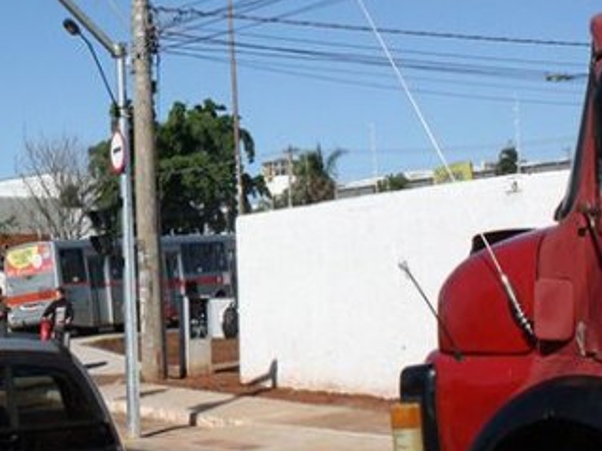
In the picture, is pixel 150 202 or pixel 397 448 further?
pixel 150 202

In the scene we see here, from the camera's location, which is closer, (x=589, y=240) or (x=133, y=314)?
(x=589, y=240)

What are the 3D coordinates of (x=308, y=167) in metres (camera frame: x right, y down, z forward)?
(0.43, -3.48, 74.66)

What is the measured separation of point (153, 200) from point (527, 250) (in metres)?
17.1

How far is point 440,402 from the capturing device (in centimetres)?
587

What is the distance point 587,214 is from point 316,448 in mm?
10134

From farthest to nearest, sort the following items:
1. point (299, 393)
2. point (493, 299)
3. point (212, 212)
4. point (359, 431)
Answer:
point (212, 212), point (299, 393), point (359, 431), point (493, 299)

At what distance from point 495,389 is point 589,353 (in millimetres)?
579

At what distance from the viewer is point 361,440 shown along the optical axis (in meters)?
15.3

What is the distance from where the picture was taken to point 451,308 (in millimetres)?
5915

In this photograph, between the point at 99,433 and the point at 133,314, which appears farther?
the point at 133,314

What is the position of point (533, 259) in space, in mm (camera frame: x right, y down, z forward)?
(1016, 150, 5572)

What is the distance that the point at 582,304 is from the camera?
521 centimetres

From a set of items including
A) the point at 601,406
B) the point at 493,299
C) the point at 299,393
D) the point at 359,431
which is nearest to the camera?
the point at 601,406

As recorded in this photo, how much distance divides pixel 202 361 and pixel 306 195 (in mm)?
48205

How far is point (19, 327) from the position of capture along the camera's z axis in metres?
41.2

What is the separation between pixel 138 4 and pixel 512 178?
9008mm

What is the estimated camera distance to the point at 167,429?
1768cm

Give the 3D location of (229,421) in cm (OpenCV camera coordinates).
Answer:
(-103, 281, 1781)

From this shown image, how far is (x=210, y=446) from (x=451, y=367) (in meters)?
10.2

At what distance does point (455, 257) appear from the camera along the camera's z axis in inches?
691

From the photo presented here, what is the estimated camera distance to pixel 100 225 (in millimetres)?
26308

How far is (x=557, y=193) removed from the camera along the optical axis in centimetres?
1558
